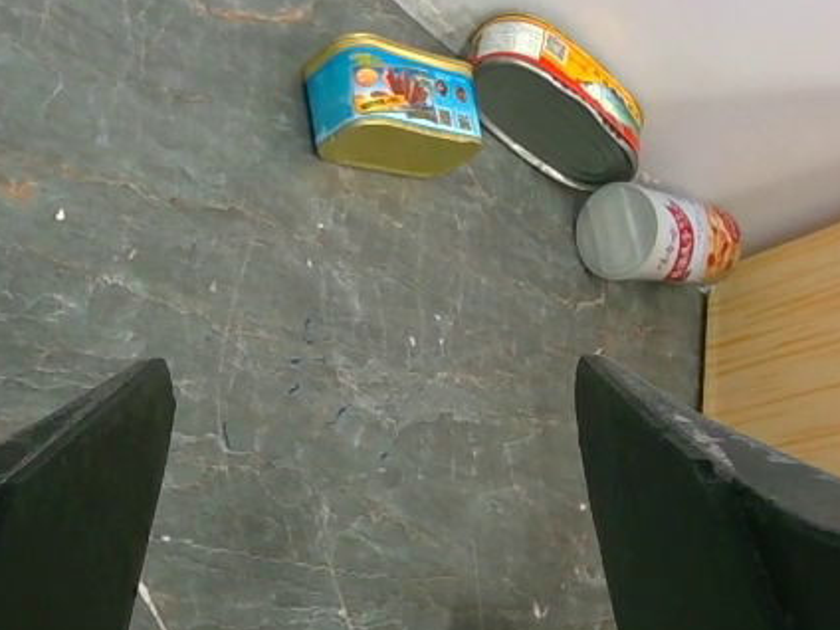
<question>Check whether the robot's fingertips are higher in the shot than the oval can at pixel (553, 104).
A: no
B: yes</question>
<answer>A: no</answer>
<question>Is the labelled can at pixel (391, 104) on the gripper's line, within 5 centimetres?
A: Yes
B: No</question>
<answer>B: No</answer>
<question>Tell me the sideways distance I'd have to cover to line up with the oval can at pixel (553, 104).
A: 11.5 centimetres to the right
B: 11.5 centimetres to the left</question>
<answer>A: 11.5 centimetres to the right</answer>
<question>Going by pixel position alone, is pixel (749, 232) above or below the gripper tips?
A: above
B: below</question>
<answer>A: above</answer>
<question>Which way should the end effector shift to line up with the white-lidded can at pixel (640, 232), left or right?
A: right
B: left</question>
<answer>A: right</answer>
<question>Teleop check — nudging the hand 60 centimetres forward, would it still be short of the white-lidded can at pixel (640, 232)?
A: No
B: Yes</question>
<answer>A: No</answer>
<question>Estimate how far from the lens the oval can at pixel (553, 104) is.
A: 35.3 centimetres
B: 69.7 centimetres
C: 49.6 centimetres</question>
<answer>C: 49.6 centimetres</answer>
